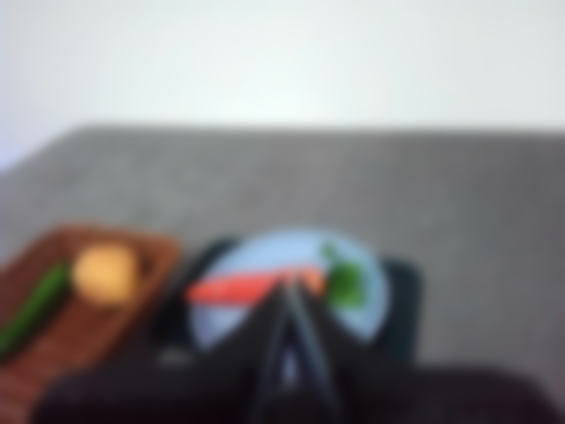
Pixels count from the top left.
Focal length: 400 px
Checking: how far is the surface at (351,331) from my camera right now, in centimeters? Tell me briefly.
About 9.3 cm.
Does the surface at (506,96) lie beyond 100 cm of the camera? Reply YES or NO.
NO
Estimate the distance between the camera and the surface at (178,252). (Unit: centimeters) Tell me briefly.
I'd estimate 44.0 cm.
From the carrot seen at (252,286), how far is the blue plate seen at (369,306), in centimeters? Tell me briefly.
I get 11.9 cm.
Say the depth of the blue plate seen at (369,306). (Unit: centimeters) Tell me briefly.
Maybe 39.7 cm.
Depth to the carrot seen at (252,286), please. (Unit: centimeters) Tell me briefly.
That's 39.8 cm.
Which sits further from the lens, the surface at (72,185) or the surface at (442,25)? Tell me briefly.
The surface at (72,185) is further.
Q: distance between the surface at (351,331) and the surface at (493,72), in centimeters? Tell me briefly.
It's about 68.4 cm.
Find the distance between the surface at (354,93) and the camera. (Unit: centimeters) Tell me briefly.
The depth is 74.2 cm.
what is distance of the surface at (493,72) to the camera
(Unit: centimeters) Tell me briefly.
Roughly 64.6 cm.
